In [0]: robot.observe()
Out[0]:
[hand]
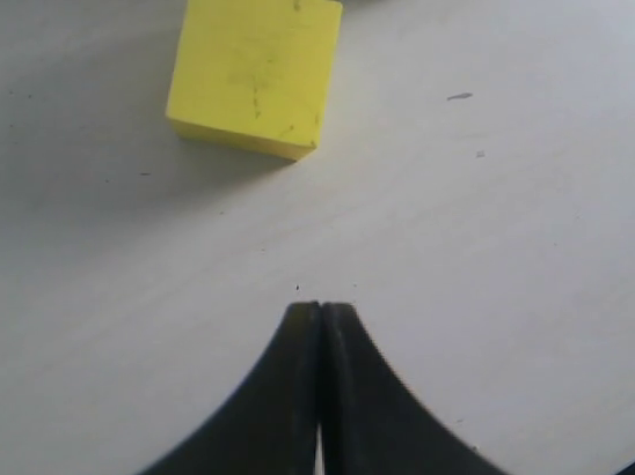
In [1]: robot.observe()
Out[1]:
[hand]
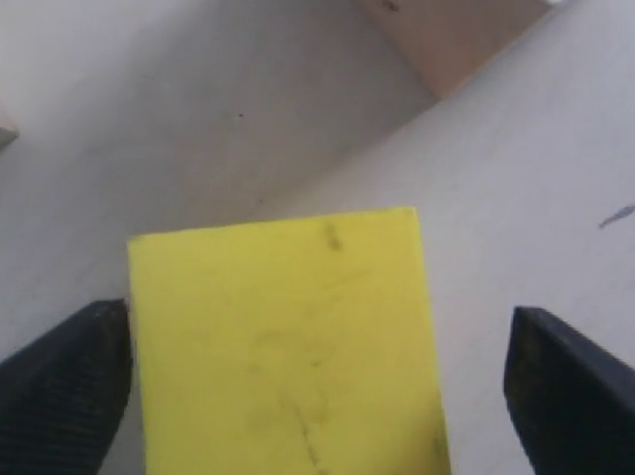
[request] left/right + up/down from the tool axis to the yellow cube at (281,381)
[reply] Left by 0.9 cm, then down by 0.4 cm.
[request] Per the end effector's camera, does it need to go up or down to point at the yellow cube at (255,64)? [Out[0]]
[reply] Up.
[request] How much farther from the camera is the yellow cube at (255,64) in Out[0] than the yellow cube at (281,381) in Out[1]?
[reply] 11.2 cm.
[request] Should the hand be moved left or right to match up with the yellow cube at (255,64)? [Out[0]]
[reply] Left.
